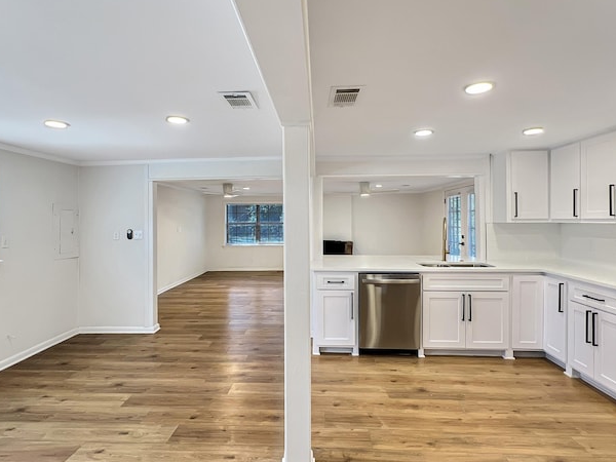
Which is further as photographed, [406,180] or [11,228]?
[406,180]

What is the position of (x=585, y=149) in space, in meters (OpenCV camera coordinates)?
(2.50, -0.73, 3.13)

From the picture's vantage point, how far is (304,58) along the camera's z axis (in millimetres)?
1152

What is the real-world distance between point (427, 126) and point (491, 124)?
487 mm

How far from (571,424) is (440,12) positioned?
9.00 feet

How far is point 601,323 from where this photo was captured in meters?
2.76

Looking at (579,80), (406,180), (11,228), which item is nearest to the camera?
(579,80)

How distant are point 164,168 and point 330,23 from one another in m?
3.53

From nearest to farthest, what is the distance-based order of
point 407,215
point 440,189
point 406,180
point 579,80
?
1. point 579,80
2. point 406,180
3. point 440,189
4. point 407,215

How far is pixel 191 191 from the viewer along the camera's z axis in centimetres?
825

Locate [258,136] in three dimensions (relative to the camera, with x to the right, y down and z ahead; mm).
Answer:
(-456, -864, 3097)

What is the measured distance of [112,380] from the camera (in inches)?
119

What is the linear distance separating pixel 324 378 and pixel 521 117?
265cm

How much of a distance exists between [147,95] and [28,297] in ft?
9.51

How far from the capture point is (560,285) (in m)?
3.22

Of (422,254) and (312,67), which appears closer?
(312,67)

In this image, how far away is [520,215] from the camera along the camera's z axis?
3.65 meters

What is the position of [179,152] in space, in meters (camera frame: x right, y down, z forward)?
(-1.45, -0.88, 3.81)

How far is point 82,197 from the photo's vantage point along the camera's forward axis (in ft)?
14.1

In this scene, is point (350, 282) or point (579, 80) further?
point (350, 282)

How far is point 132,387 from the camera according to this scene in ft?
9.51

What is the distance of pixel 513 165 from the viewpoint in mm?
3643

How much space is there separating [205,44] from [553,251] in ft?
13.8
